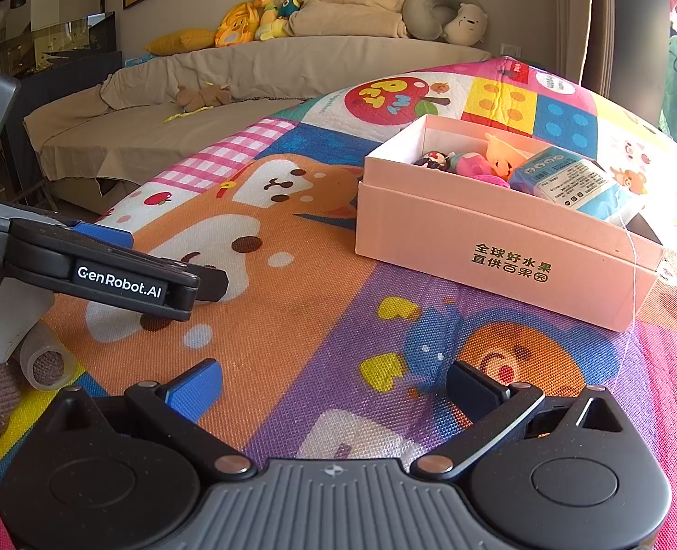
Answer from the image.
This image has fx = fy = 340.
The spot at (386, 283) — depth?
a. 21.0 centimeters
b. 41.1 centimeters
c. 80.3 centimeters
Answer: a
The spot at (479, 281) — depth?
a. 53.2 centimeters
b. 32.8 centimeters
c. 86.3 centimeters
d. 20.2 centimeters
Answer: d
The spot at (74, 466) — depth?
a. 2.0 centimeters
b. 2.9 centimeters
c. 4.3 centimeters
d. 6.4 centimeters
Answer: c
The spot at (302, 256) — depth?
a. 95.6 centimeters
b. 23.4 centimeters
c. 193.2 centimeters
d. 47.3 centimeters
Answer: b
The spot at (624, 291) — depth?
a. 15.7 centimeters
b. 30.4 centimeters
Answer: a
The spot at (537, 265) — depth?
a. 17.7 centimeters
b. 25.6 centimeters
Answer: a
